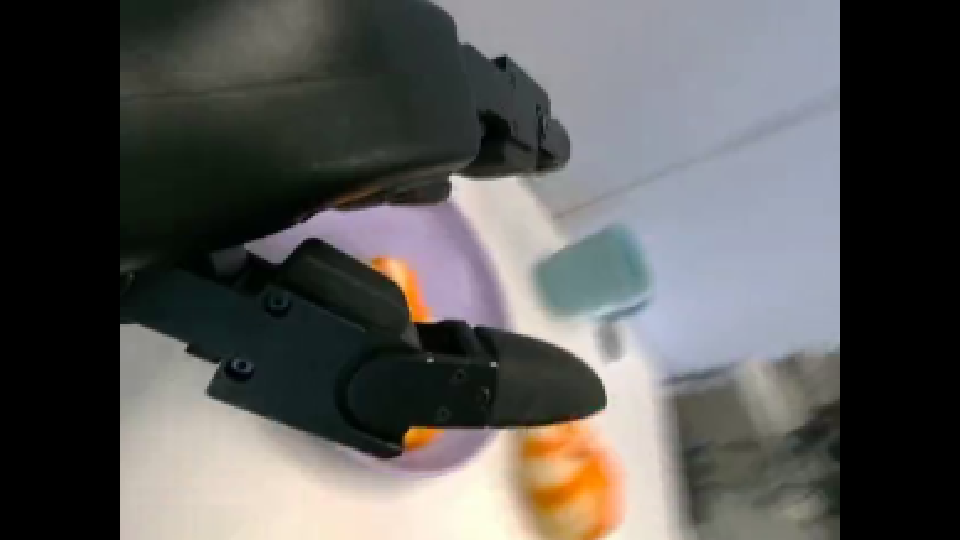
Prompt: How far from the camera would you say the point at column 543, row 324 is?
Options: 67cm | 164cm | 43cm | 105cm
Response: 43cm

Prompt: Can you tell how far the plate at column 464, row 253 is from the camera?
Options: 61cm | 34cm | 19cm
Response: 34cm

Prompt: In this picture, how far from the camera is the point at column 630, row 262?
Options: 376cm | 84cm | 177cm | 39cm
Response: 39cm

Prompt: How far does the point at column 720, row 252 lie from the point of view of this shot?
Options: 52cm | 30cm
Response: 52cm

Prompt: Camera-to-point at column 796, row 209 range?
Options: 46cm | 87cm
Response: 46cm

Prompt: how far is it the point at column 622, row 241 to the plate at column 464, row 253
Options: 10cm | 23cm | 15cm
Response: 15cm

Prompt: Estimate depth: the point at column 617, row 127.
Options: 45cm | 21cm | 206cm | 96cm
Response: 45cm

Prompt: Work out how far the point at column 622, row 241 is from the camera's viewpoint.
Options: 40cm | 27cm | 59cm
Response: 40cm

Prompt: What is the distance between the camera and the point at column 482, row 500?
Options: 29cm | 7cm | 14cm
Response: 29cm

